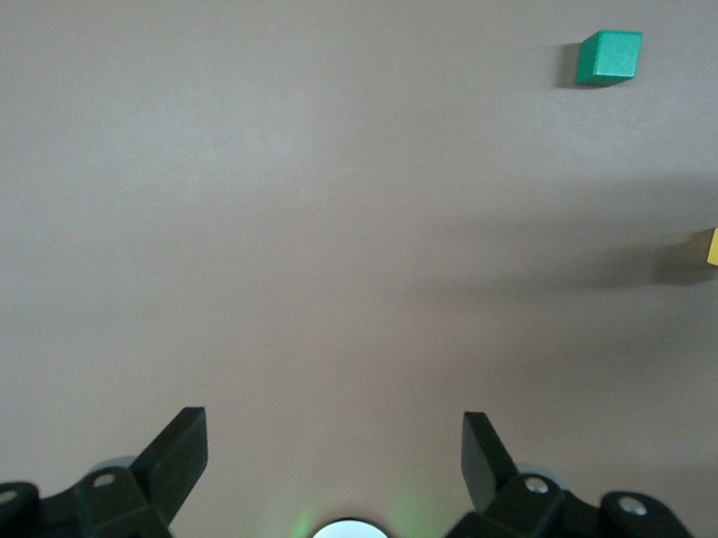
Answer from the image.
(1) How far is the surface at (3,328) from where the picture was taken? (in centimeters)
Solution: ~64.7cm
(2) From this vantage point, how far off is the surface at (110,141)? (in centimeters)
Solution: ~58.3cm
(3) I'd like the distance from the camera to the surface at (103,77). (in centimeters)
Solution: ~56.5cm
